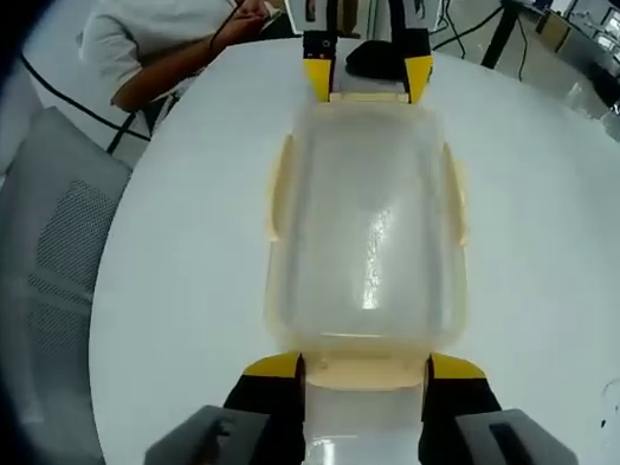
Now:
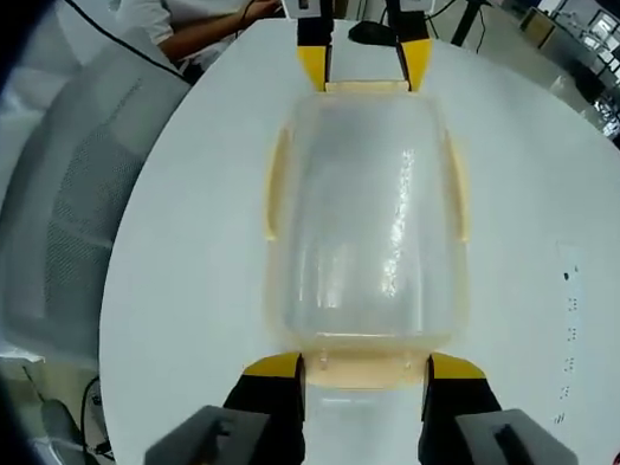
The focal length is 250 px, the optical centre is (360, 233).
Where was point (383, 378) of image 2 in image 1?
moved
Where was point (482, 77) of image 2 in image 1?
[539, 127]
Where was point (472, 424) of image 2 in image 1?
on the gripper
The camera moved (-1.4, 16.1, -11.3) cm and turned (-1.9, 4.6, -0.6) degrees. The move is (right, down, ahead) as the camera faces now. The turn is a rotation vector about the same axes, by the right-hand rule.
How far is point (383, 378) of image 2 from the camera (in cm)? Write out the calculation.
Same point in image 1: it moved, so can't triangulate
Estimated depth: about 11.8 cm
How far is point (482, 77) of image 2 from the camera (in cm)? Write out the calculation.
Same point in image 1: (539, 127)
Lens distortion: too large to triangulate
Estimated depth: about 38.8 cm
